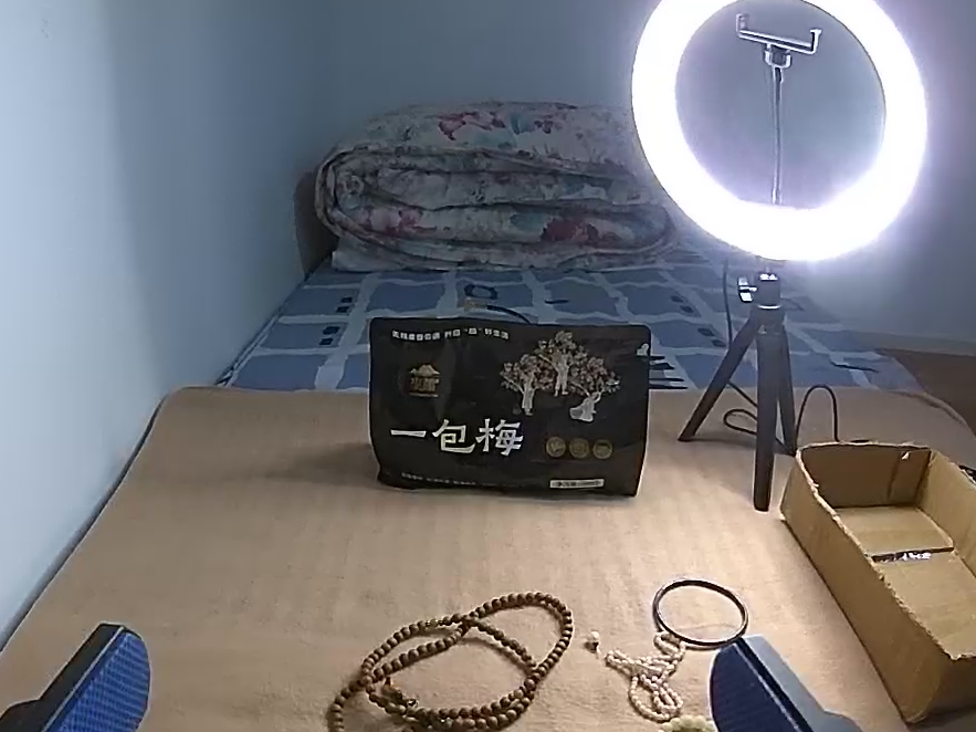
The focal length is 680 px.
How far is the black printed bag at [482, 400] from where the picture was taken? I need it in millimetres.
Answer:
567
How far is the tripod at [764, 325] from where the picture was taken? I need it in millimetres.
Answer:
542
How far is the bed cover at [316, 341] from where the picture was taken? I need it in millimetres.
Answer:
976
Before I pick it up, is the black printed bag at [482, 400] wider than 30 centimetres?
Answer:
No.
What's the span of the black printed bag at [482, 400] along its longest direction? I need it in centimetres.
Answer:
23.5
